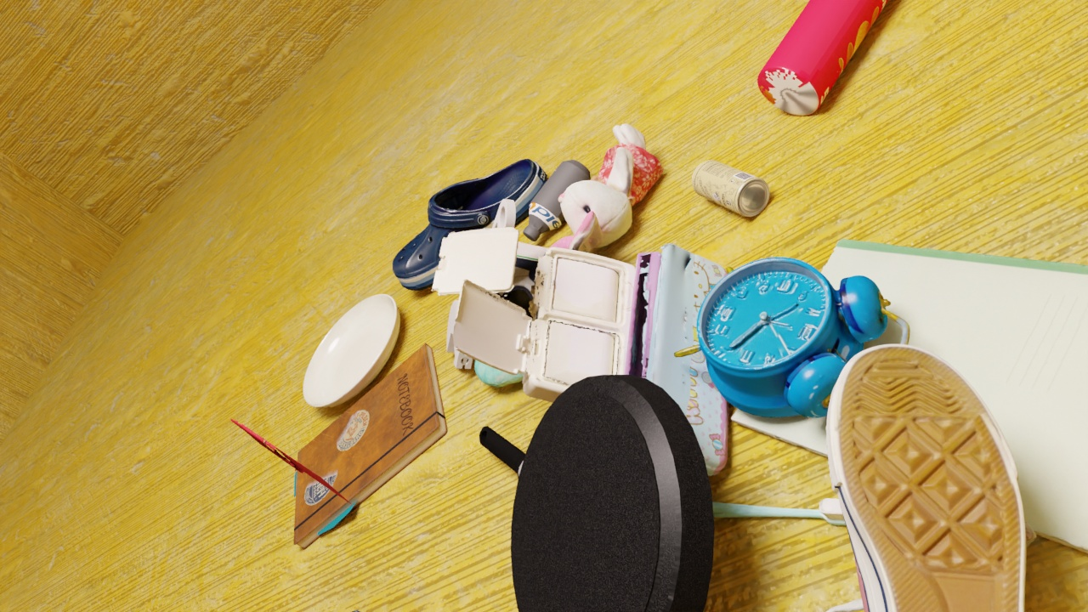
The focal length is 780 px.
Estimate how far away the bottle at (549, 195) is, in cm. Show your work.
Opposite edges: (577, 160), (531, 240)
True size across the line of sight ≈ 11.3 cm
Size in the image = sqrt((577 - 531)^2 + (240 - 160)^2) = 92 px
Depth = focal length * true size / size in the image = 780 * 11.3 / 92 = 95.8 cm
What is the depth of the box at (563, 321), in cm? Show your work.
Opposite edges: (452, 324), (634, 324)
True size across the line of sight ≈ 16.1 cm
Size in the image = 634 - 452 = 182 px
Depth = focal length * true size / size in the image = 780 * 16.1 / 182 = 69.0 cm
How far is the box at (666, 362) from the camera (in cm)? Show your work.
Opposite edges: (705, 258), (710, 475)
True size across the line of sight ≈ 18.2 cm
Size in the image = sqrt((710 - 705)^2 + (475 - 258)^2) = 217 px
Depth = focal length * true size / size in the image = 780 * 18.2 / 217 = 65.4 cm
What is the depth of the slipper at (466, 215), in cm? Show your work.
Opposite edges: (392, 270), (538, 164)
True size across the line of sight ≈ 24.4 cm
Size in the image = sqrt((538 - 392)^2 + (270 - 164)^2) = 180 px
Depth = focal length * true size / size in the image = 780 * 24.4 / 180 = 105.7 cm
